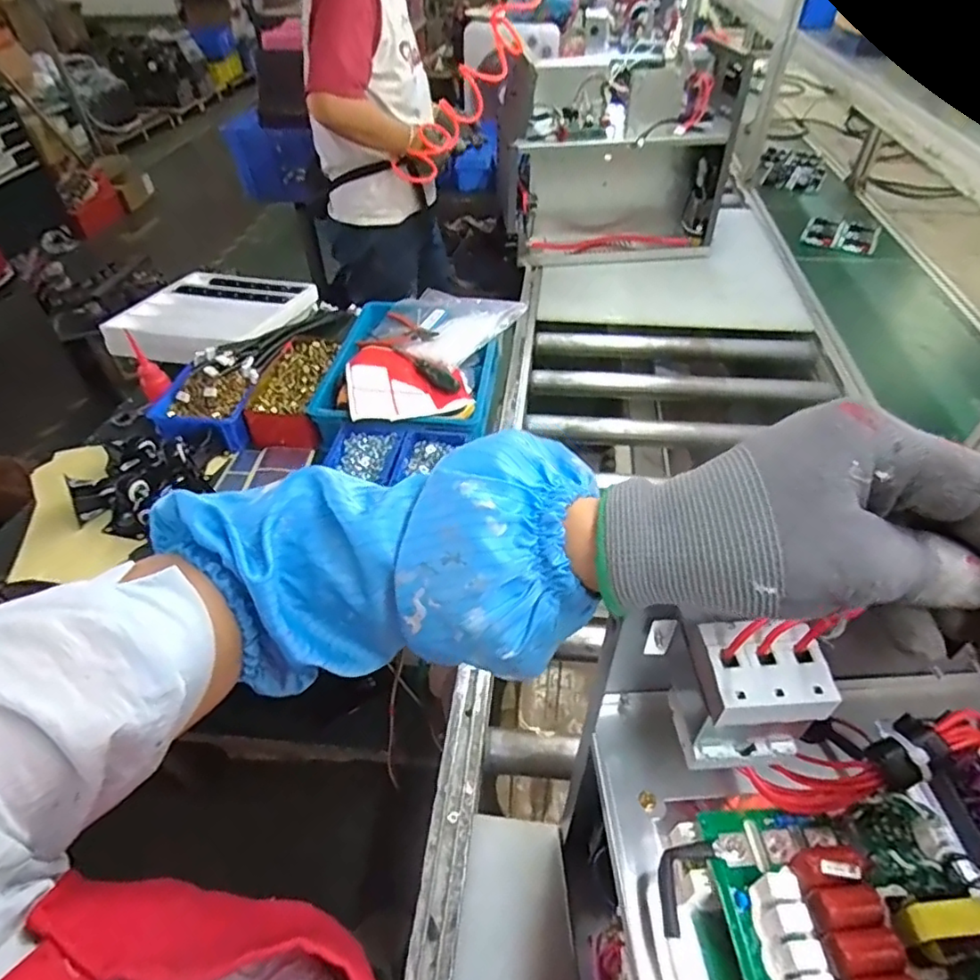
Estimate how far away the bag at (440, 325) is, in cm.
114.5
